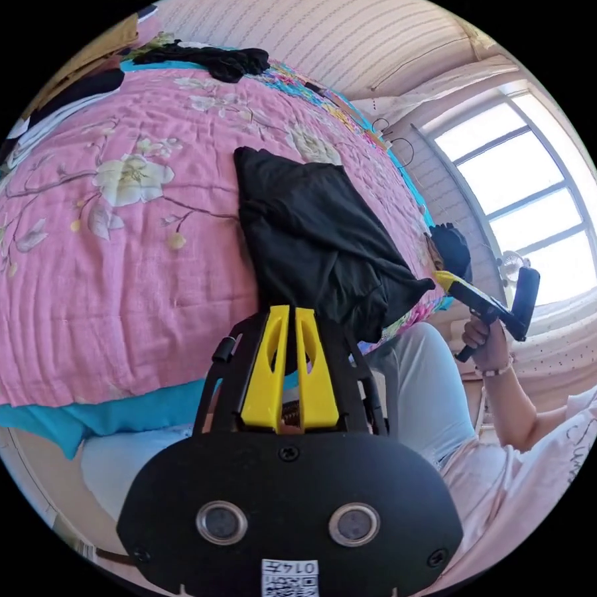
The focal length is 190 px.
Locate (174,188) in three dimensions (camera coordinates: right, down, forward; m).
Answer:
(-0.142, -0.130, 0.166)

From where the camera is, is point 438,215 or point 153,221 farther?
point 438,215

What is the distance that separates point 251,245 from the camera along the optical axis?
0.660 feet

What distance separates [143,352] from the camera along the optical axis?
12.7 centimetres

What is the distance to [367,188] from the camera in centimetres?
46.7

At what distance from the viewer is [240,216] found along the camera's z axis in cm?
21.0

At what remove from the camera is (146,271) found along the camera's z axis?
139mm

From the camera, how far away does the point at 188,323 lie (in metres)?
0.155

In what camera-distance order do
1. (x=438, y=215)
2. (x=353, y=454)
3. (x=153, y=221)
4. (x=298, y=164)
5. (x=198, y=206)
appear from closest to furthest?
(x=353, y=454) → (x=153, y=221) → (x=198, y=206) → (x=298, y=164) → (x=438, y=215)

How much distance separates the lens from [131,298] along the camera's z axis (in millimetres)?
127

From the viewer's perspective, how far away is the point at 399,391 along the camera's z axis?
0.397 meters

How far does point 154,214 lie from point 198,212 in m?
0.050

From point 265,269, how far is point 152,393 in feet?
0.566

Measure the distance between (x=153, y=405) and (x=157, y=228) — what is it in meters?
0.178

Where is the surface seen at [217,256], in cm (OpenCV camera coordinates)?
(-8.5, -4.5, 18.4)

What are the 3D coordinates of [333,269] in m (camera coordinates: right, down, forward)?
(0.047, -0.039, 0.248)

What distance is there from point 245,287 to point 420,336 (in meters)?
0.498

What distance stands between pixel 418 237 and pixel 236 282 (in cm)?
72.3

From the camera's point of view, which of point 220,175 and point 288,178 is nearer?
point 220,175

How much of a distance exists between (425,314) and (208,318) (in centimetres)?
67.9

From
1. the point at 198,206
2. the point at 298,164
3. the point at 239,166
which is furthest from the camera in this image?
the point at 298,164

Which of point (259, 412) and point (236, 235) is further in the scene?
point (236, 235)

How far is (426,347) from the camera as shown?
42.9cm
